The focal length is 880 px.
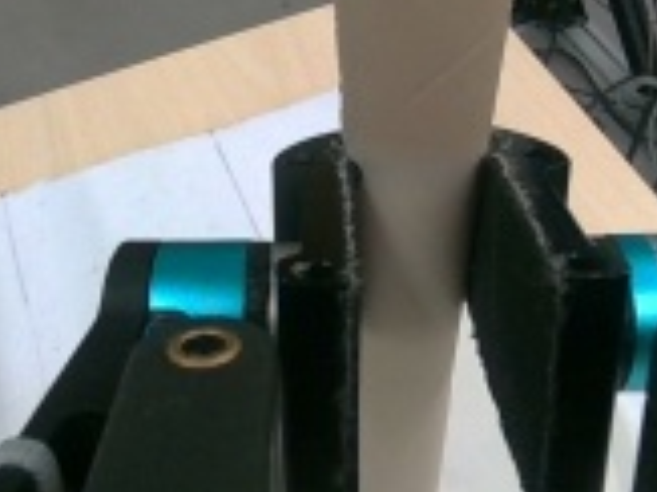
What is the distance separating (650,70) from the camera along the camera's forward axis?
1353 millimetres

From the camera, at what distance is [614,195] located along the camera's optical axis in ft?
1.630

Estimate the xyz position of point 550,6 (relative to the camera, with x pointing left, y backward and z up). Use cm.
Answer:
(-36.8, -143.1, 39.9)

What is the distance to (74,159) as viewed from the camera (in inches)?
21.34

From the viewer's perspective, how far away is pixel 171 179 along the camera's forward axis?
19.95 inches

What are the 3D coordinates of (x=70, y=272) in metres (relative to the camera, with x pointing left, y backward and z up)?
(0.138, -0.473, -0.013)

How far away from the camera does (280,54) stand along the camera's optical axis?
588mm

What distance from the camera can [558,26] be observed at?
4.837 feet

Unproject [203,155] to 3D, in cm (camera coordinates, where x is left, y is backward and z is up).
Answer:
(7.4, -51.7, 5.4)

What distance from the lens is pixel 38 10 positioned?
1675 mm

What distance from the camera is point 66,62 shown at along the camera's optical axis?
158.3cm

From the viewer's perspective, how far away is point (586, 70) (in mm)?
1438
